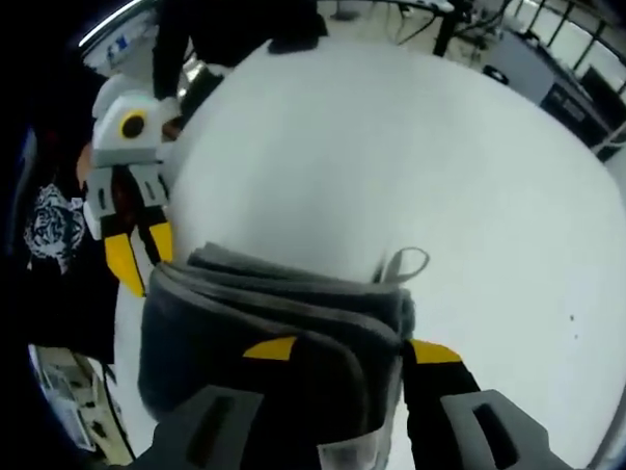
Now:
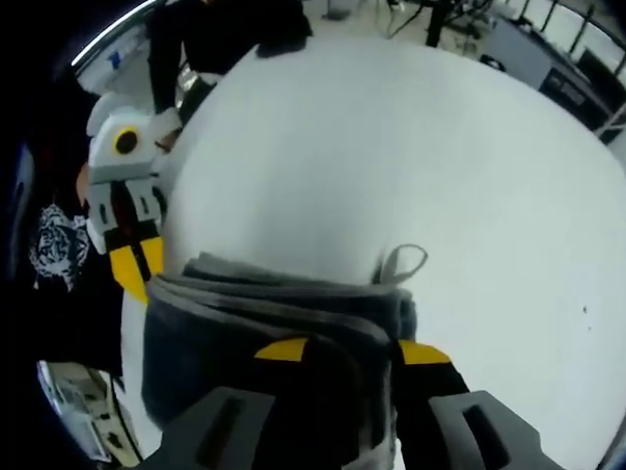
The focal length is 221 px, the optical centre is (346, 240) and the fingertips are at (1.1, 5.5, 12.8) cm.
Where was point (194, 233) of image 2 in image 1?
[196, 223]
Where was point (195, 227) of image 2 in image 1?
[197, 217]
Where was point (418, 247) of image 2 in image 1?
[421, 251]
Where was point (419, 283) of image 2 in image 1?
[420, 283]
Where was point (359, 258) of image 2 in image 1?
[360, 257]
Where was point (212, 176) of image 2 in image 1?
[218, 168]
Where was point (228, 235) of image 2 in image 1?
[229, 228]
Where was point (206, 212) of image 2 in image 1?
[210, 203]
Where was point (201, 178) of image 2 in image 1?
[207, 169]
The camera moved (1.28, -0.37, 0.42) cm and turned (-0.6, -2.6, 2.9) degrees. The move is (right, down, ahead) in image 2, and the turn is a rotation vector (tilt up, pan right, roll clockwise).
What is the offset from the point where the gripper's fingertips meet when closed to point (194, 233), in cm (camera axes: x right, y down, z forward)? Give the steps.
Same point in image 1: (196, 223)
Lens distortion: too large to triangulate
Estimated depth: about 18.7 cm
Right of the camera: about -15.6 cm
Down from the camera: about -0.8 cm
From the fingertips = (right, down, depth) - fingertips = (-15.6, -0.8, 18.7) - (1.1, 5.5, 12.8) = (-16.7, -6.3, 5.9) cm
Between the fingers? no
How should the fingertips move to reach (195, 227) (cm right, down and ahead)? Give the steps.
Same point in image 1: (197, 217)
Lens distortion: too large to triangulate
Estimated depth: about 18.9 cm
Right of the camera: about -15.7 cm
Down from the camera: about -1.4 cm
From the fingertips = (right, down, depth) - fingertips = (-15.7, -1.4, 18.9) - (1.1, 5.5, 12.8) = (-16.8, -6.9, 6.1) cm
Between the fingers? no
